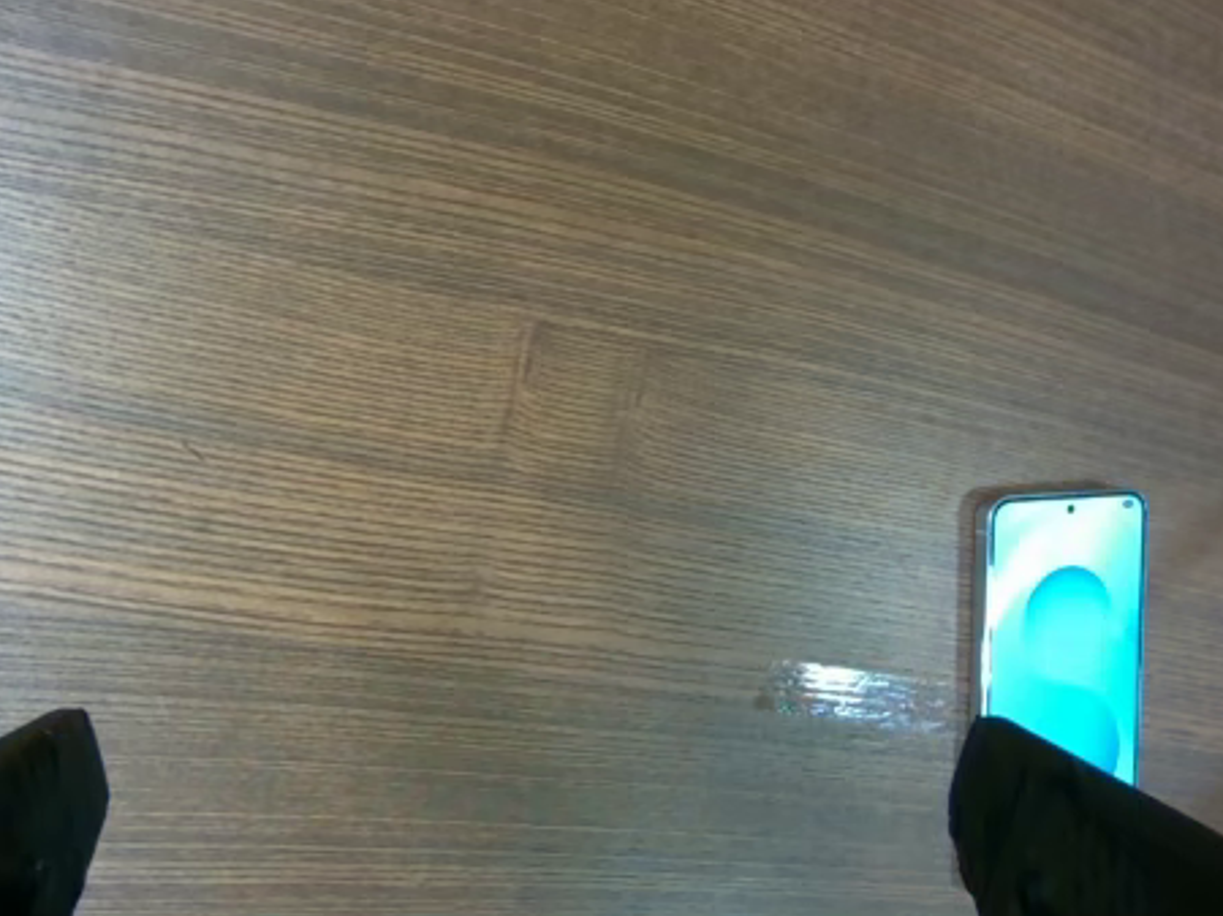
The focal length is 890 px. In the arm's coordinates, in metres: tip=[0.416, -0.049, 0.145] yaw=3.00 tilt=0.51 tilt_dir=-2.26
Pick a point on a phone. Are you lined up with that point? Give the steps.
Phone: at (1058, 667)
Where the gripper would land: (378, 551)
Offset right in the picture ≈ 0.237 m
Offset up in the picture ≈ -0.048 m
Picture right, in the arm's axes = (cos(yaw), sin(yaw)) = (cos(3.00), sin(3.00)) = (-0.990, 0.141)
Picture up, in the arm's axes = (-sin(yaw), cos(yaw)) = (-0.141, -0.990)
Move = offset right · picture right + offset up · picture up = 0.237 · (-0.990, 0.141) + (-0.048) · (-0.141, -0.990) = (-0.228, 0.081) m
New position = tip + move = (0.416, -0.049) + (-0.228, 0.081) = (0.188, 0.032) m
Distance to move = √((-0.228)² + 0.081²) = 0.242 m
Lined up (within 0.02 m)? 0.242 ≥ 0.02, so no
